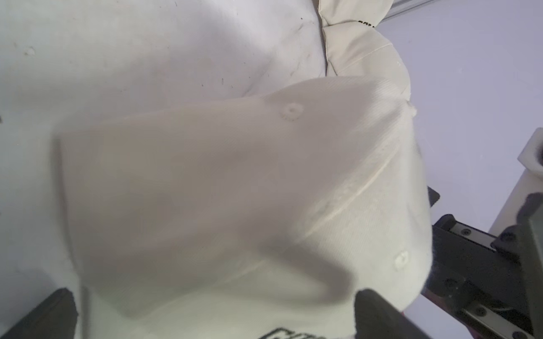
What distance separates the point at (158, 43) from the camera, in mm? 139 millimetres
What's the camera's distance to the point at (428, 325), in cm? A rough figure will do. 70 centimetres
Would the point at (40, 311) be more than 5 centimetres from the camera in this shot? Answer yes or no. yes
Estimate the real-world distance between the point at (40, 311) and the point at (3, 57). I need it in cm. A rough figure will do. 8 centimetres
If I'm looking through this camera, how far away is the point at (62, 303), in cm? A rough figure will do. 8 centimetres
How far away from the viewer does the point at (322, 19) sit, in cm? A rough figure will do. 45 centimetres
